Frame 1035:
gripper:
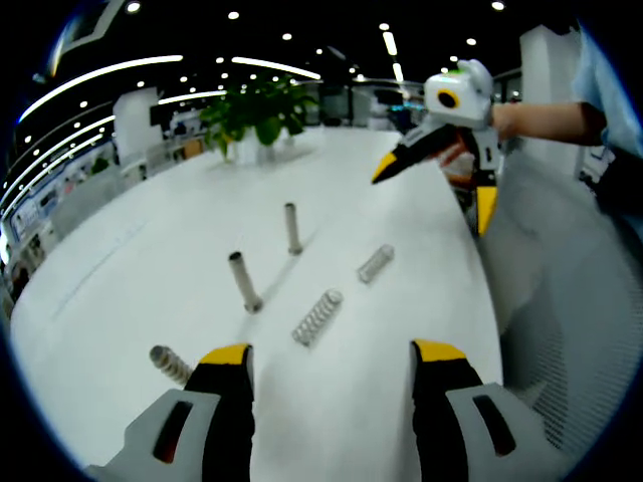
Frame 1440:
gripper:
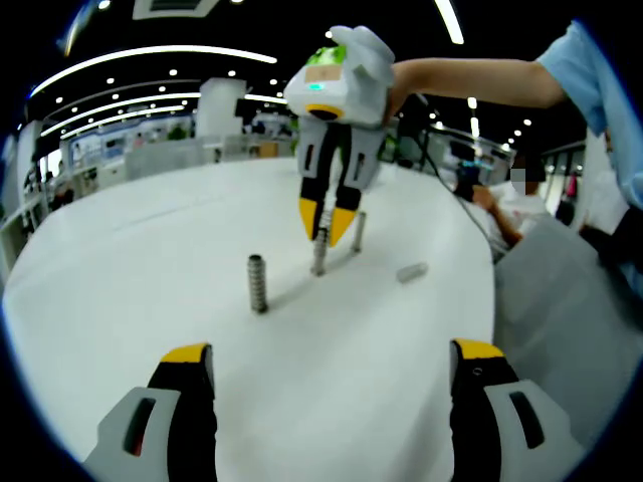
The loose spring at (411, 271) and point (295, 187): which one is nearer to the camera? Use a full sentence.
Measured from the camera, the closer of the loose spring at (411, 271) and point (295, 187) is the loose spring at (411, 271).
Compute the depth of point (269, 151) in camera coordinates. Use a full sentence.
In this image, the depth of point (269, 151) is roughly 139.0 inches.
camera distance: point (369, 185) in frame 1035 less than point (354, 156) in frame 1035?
yes
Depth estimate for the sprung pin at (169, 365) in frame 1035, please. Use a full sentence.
The distance from the camera to the sprung pin at (169, 365) in frame 1035 is 3.1 inches.
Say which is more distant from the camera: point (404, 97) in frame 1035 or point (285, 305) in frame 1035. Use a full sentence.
Seen from the camera, of point (404, 97) in frame 1035 and point (285, 305) in frame 1035 the further one is point (404, 97) in frame 1035.
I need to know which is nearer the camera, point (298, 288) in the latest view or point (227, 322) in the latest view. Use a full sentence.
Between point (227, 322) in the latest view and point (298, 288) in the latest view, the nearer to the camera turns out to be point (227, 322) in the latest view.
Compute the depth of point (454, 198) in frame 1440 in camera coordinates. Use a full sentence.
The distance between the lens and point (454, 198) in frame 1440 is 34.7 inches.
